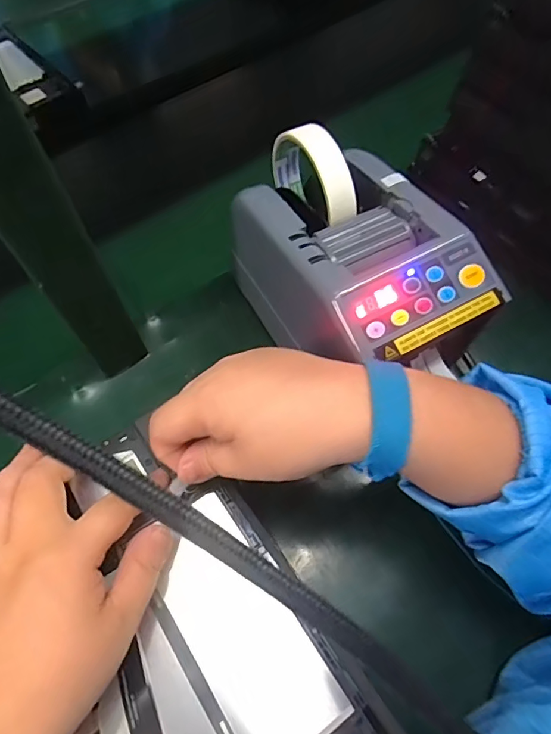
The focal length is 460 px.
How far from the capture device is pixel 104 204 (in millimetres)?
608

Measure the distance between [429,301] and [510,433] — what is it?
87mm

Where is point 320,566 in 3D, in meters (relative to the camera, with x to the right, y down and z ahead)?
(0.031, 0.138, 0.316)

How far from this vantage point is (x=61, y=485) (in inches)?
9.45

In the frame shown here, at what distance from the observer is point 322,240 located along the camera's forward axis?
0.29 meters

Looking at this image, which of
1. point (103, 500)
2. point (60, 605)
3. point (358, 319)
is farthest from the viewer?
point (358, 319)

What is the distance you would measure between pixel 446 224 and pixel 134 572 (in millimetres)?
266

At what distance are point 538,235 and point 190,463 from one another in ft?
1.17

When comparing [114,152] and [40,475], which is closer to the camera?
[40,475]

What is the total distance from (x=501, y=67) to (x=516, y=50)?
16 millimetres

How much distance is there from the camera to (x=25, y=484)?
232 mm

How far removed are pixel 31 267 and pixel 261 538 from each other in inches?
8.12

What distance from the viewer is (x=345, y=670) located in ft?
0.73

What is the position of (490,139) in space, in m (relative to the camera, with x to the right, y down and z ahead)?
(0.189, -0.199, 0.404)

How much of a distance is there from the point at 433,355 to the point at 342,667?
0.18 meters

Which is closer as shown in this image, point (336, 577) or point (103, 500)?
point (103, 500)

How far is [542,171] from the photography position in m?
0.38

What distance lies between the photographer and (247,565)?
24.8 cm

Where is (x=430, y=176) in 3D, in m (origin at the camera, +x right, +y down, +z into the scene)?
(0.157, -0.193, 0.466)

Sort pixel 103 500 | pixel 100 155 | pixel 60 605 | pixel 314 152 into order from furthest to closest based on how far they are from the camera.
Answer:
pixel 100 155
pixel 314 152
pixel 103 500
pixel 60 605

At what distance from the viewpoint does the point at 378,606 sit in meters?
0.30

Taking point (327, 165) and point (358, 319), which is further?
point (327, 165)

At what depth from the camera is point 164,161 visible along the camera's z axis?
600 mm
